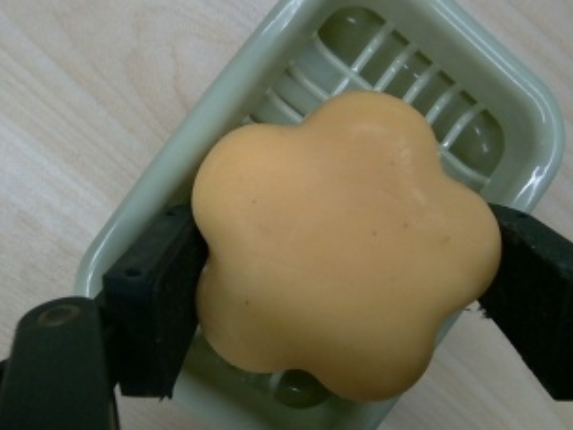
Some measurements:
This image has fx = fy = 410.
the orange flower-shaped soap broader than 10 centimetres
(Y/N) N
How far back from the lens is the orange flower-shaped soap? 7.3 centimetres
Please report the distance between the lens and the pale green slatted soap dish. 11.8 centimetres
